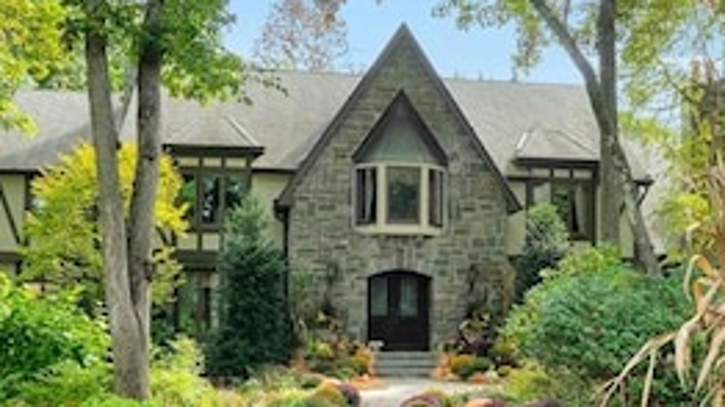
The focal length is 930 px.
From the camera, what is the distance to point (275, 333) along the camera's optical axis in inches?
785

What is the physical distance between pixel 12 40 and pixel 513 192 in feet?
45.3

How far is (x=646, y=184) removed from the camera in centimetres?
2461

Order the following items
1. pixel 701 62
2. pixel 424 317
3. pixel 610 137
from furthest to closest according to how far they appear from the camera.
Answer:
pixel 424 317 → pixel 610 137 → pixel 701 62

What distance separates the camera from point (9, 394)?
12.0 metres

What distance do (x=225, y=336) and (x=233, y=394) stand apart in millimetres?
3571

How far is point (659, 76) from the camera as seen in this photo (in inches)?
669

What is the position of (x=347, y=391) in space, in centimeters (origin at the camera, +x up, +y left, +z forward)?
(-325, 25, 1584)

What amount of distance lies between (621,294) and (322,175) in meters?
13.4

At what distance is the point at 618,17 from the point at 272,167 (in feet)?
34.8

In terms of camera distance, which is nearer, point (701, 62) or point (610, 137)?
point (701, 62)

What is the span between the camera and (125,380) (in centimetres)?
1097

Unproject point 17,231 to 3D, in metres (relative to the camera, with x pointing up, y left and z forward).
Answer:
(-0.73, 8.67, 23.72)

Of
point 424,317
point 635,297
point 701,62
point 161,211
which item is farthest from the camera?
point 424,317

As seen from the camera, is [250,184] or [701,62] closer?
[701,62]

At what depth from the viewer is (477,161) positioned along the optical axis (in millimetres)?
23537

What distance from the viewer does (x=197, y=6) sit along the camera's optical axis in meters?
10.9

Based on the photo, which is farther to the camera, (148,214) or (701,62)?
(148,214)

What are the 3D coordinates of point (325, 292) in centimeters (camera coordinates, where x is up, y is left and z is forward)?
(-218, 90, 2267)

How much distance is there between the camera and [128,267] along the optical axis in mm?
11327

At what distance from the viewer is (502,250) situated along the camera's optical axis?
2341 cm

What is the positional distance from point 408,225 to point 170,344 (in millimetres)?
6577

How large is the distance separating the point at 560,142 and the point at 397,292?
629 centimetres
